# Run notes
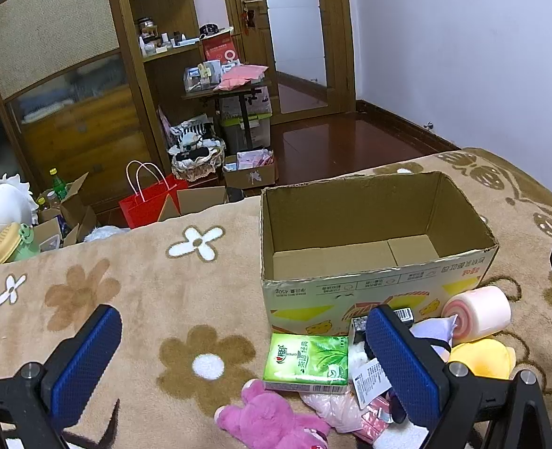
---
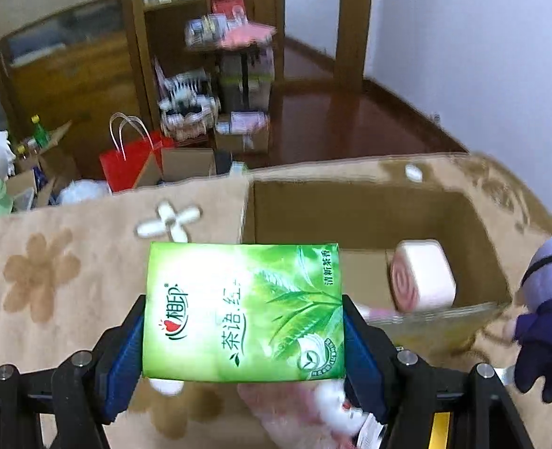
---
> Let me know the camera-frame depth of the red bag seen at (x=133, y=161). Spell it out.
Seventy-five centimetres.
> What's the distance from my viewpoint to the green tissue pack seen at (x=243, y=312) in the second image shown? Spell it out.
Nine centimetres.
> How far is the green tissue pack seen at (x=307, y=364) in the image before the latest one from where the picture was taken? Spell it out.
Twenty-three centimetres.
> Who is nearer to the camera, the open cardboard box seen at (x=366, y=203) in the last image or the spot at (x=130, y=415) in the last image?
The spot at (x=130, y=415) in the last image.
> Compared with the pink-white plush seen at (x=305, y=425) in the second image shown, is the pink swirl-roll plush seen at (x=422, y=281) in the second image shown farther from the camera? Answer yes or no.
Yes.
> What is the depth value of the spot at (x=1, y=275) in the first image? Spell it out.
Thirty-nine centimetres.
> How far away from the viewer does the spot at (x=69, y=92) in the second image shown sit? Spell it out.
Ninety-nine centimetres.
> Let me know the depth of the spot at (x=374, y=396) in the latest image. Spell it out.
Seven centimetres.
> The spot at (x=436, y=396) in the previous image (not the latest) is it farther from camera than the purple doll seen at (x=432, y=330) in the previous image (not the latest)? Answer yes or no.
No.
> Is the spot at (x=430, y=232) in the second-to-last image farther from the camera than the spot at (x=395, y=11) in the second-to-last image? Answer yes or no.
No.
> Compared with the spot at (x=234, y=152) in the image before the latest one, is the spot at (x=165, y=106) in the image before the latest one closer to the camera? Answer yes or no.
Yes.
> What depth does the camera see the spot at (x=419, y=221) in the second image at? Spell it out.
Thirty-one centimetres.
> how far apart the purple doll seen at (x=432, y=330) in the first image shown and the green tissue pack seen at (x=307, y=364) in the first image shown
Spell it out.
Twelve centimetres.
